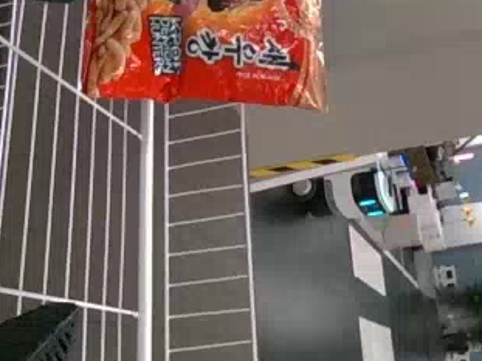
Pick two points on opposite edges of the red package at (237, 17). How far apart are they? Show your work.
Physical size ≈ 20.2 cm
Edge pixels: (88, 7), (320, 24)
Apparent size = √((320 - 88)² + (24 - 7)²) = 233 px
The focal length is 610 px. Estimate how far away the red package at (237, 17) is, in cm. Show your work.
Distance = focal length × physical size / apparent size = 610 × 20.2 / 233 = 52.9 cm
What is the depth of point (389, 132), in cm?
220.2
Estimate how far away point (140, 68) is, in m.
0.511
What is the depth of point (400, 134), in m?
2.222
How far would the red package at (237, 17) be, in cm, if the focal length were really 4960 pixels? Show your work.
Distance = focal length × physical size / apparent size = 4960 × 20.2 / 233 = 430.0 cm
